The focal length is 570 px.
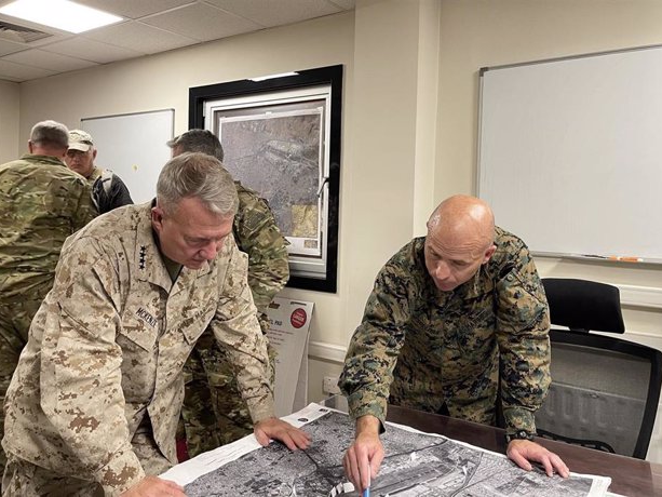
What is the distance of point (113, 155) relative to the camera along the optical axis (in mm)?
4177

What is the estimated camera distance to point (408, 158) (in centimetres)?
265

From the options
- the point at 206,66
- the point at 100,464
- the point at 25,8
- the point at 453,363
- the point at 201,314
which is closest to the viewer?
the point at 100,464

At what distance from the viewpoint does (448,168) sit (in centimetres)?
275

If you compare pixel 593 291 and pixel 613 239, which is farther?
pixel 613 239

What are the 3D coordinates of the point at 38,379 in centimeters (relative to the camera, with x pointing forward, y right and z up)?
(122, -62, -28)

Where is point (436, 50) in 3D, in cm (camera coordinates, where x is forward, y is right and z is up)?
(274, 50, 94)

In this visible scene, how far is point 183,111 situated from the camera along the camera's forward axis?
12.3ft

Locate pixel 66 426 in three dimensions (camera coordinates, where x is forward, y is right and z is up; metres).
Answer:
(1.05, -0.48, -0.32)

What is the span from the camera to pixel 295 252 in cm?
328

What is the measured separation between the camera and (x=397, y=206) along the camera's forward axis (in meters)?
2.69

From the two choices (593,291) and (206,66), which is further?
(206,66)

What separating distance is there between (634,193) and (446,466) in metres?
1.54

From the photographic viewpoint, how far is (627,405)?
1.70m

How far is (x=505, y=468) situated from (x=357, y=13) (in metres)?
2.25

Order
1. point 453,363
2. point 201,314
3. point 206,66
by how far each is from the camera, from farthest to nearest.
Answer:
point 206,66
point 453,363
point 201,314

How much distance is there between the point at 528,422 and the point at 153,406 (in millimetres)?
885

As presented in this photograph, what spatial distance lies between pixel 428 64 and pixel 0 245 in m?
2.08

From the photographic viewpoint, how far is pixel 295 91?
10.5 ft

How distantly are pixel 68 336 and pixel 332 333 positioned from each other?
2.11m

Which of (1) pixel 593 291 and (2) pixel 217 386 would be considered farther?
(2) pixel 217 386

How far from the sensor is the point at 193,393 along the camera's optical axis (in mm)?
2479

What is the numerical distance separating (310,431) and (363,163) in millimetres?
1651
